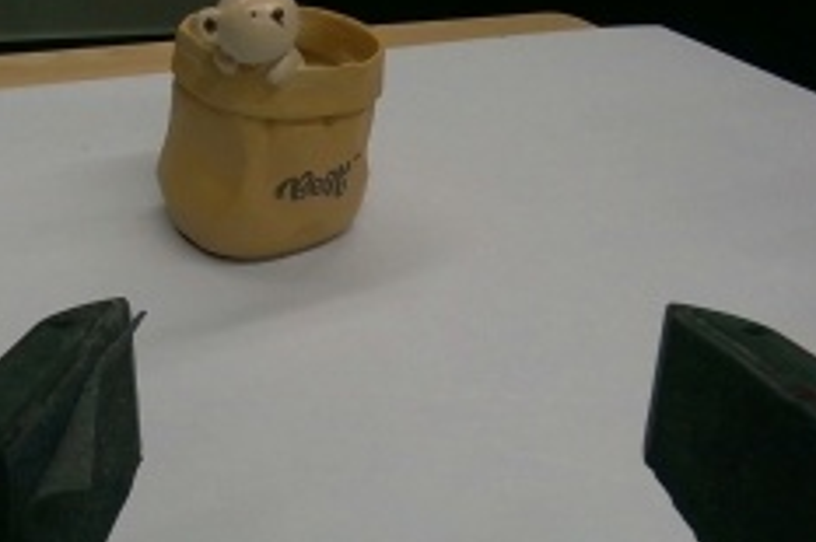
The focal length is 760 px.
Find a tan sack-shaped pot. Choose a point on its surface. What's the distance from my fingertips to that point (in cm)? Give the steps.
Where the fingertips would meet: pixel (384, 365), depth ≈ 11.4 cm
Tan sack-shaped pot: pixel (271, 138), depth ≈ 26.9 cm
Ahead = object depth - fingertip depth = 26.9 - 11.4 = 15.5 cm
Right of the fingertips ≈ -2.7 cm
Down from the fingertips ≈ -7.0 cm
Distance = sqrt(ahead^2 + right^2 + down^2) = sqrt(15.5^2 + (-2.7)^2 + (-7.0)^2) = 17.2 cm
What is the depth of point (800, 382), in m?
0.077
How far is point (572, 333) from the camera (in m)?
0.291
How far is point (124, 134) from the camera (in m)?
0.374
